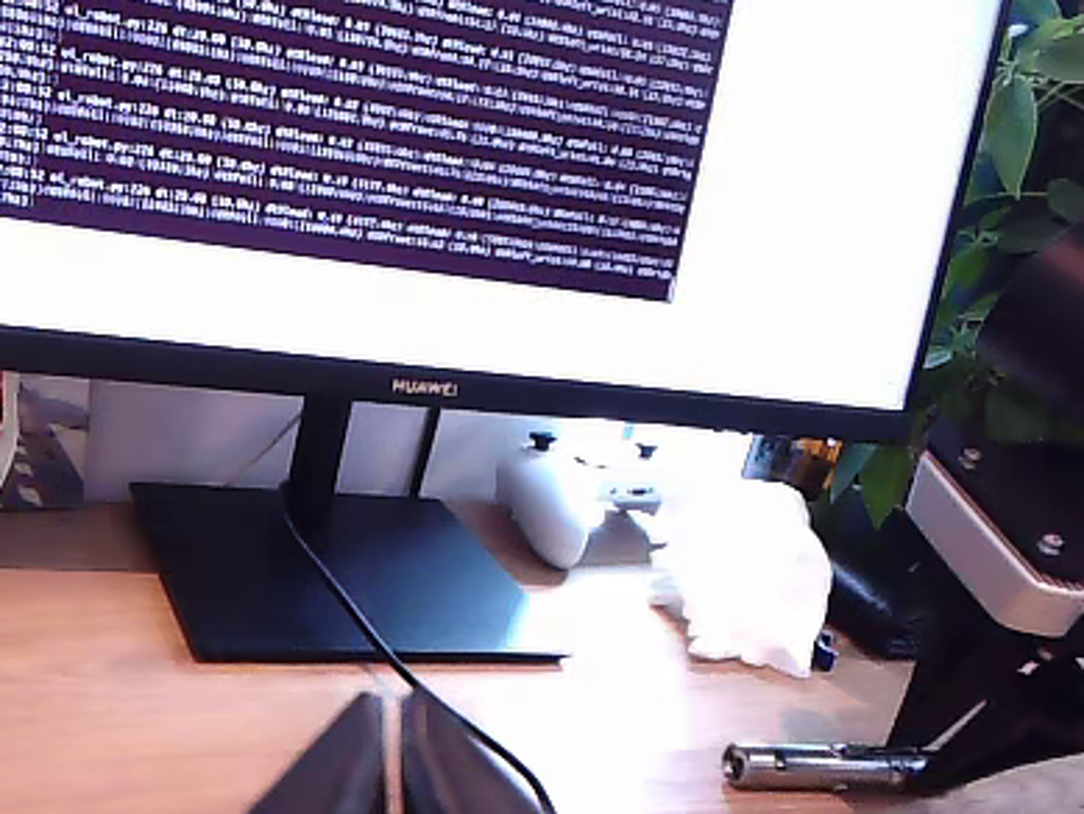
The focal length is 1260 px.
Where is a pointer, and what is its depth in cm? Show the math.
Location: (823, 762)
Edge pixels: (723, 766), (923, 766)
Apparent size = 923 - 723 = 200 px
Actual size ≈ 8.6 cm
Depth = focal length × actual size / apparent size = 1260 × 8.6 / 200 = 54.2 cm
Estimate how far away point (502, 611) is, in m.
0.623
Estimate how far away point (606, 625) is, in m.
0.646
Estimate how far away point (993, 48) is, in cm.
61.4
